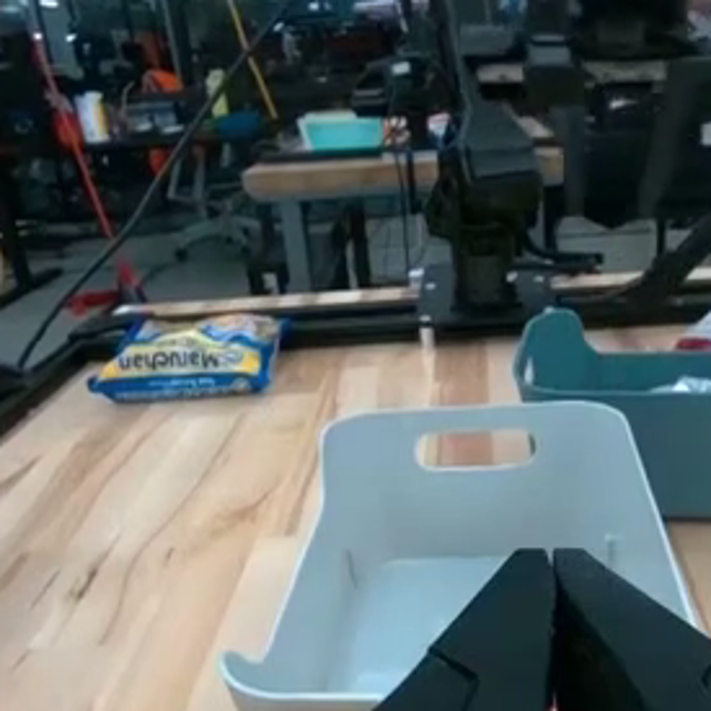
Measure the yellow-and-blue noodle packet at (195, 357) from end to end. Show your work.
Physical size ≈ 13.2 cm
Endpoints: (105, 365), (275, 351)
Apparent size = √((275 - 105)² + (365 - 351)²) = 171 px
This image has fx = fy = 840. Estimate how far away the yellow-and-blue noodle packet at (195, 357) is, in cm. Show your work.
Distance from the camera = focal length × physical size / apparent size = 840 × 13.2 / 171 = 64.8 cm
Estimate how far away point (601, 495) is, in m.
0.396
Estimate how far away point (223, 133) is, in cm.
415.8
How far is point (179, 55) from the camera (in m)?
4.242
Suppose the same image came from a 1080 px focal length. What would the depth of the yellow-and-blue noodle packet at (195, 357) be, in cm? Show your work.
Distance from the camera = focal length × physical size / apparent size = 1080 × 13.2 / 171 = 83.4 cm
